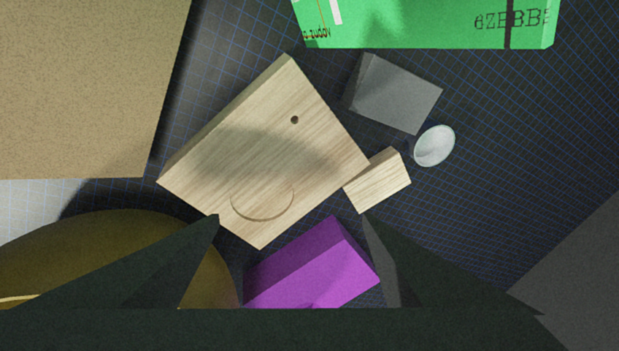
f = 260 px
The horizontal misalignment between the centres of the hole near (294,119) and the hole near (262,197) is 6.8 centimeters.
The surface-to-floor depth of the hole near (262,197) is 0.4 centimeters.
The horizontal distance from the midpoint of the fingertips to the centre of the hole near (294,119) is 3.9 centimeters.
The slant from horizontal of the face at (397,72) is 0°.
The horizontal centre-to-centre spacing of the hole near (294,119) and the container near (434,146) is 13.9 centimeters.
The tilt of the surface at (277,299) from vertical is 90°.
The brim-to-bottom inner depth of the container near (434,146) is 1.5 centimeters.
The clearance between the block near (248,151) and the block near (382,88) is 1.1 centimeters.
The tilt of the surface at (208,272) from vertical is 7°.
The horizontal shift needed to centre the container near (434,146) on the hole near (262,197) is 16.2 centimeters.
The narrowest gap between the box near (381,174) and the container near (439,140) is 1.0 centimeters.
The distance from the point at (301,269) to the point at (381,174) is 12.1 centimeters.
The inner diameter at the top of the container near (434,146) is 3.9 centimeters.
